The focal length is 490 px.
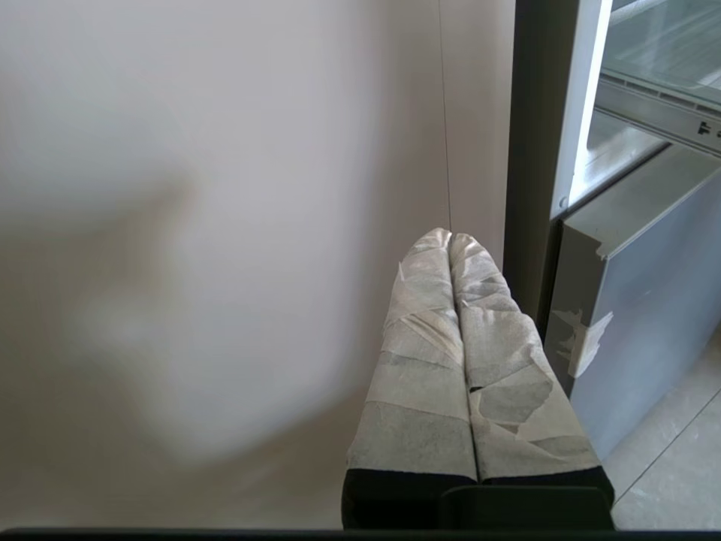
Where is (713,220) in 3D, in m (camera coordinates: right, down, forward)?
(0.410, -0.058, 0.527)

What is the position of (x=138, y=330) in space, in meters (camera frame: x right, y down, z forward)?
(-0.116, 0.032, 0.269)

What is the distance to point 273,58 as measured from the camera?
0.767 ft

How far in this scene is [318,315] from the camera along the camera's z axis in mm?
345

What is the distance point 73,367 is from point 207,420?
10.1cm

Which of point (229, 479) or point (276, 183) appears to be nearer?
point (276, 183)

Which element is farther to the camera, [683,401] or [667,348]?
[683,401]

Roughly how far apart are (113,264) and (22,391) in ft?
0.254

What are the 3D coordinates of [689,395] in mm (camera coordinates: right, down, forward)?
(770, 292, 1061)

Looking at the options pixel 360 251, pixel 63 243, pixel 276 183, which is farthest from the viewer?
pixel 360 251

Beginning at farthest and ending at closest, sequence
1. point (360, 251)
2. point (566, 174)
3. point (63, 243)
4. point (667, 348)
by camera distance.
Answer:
1. point (667, 348)
2. point (566, 174)
3. point (360, 251)
4. point (63, 243)

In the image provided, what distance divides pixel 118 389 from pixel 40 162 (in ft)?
0.436

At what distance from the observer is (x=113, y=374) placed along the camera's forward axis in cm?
27.4

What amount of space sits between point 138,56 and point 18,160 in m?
0.061

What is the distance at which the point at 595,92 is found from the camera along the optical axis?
371mm

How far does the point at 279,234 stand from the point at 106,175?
0.095 meters

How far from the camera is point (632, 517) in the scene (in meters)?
0.917

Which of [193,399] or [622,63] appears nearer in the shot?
[193,399]

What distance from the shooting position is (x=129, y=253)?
0.244 m

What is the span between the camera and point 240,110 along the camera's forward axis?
0.781ft

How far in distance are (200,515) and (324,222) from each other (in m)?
0.255

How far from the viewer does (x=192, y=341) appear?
293 millimetres

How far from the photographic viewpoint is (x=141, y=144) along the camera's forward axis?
0.727 feet
